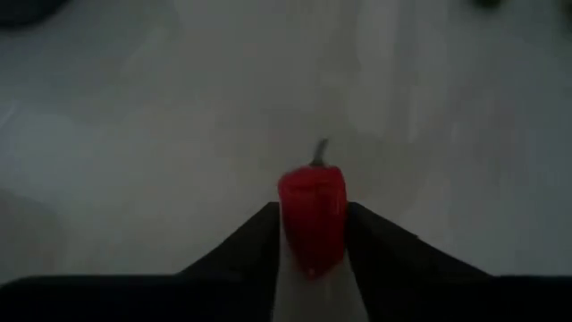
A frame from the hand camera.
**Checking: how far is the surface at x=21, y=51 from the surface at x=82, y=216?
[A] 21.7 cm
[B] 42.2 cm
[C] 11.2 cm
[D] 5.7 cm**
[C]

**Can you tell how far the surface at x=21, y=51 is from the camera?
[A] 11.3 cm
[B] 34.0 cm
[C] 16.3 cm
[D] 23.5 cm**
[C]

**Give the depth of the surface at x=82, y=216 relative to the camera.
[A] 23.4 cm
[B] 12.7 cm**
[B]

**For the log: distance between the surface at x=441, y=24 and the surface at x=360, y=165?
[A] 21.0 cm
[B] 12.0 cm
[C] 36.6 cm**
[B]

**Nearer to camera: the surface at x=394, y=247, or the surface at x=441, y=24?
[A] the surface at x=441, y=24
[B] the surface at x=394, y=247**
[B]

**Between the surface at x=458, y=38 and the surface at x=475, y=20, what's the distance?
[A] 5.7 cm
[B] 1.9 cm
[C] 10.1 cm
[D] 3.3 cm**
[B]

